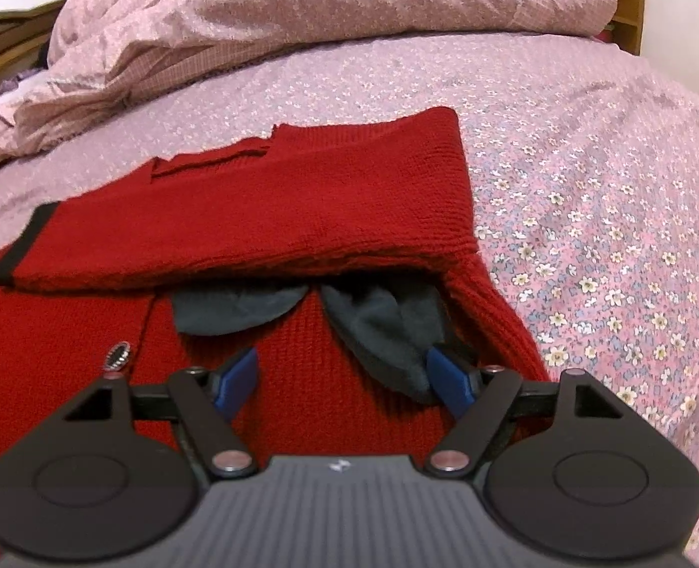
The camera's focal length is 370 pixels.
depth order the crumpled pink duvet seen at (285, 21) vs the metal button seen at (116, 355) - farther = The crumpled pink duvet
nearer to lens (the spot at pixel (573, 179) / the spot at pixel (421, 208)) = The spot at pixel (421, 208)
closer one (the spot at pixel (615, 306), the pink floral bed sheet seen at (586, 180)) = The spot at pixel (615, 306)
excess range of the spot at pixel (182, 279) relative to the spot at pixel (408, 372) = 0.051m
